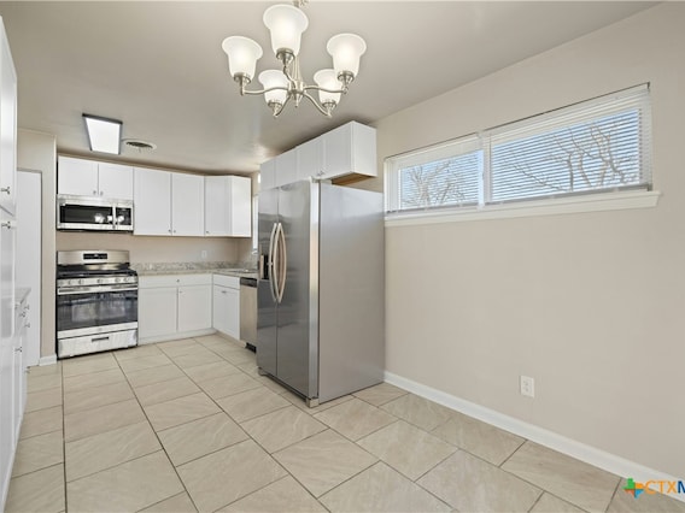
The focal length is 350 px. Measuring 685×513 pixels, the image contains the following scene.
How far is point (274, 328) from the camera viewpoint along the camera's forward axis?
10.2 ft

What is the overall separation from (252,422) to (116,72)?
103 inches

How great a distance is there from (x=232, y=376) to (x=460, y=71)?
3.21 metres

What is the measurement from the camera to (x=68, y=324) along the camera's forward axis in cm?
380

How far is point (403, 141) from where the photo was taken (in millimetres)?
3079

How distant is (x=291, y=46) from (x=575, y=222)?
1835 mm

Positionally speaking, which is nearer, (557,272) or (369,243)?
(557,272)

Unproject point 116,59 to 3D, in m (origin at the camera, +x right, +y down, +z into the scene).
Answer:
(-1.47, -1.28, 2.26)

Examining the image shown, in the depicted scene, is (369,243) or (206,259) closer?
(369,243)

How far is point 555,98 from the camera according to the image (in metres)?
2.17

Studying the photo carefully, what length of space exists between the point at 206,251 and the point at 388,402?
13.0ft

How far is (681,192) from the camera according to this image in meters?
1.72

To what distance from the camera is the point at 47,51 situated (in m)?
2.16

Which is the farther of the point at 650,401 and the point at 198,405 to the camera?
the point at 198,405

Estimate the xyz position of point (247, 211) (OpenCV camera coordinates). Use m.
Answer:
(-1.47, -0.70, 5.38)

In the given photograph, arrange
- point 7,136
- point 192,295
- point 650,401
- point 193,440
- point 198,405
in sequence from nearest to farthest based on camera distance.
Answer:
1. point 7,136
2. point 650,401
3. point 193,440
4. point 198,405
5. point 192,295

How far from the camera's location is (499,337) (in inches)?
95.2

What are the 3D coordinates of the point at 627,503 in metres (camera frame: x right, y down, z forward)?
(1.37, 1.19, 1.69)

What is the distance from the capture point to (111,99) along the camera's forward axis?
283cm

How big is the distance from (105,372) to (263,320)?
5.57 feet

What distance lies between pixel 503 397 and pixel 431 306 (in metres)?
0.82

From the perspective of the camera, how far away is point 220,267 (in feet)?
18.7

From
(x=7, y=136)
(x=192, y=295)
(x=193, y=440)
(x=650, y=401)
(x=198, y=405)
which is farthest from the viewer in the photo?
(x=192, y=295)
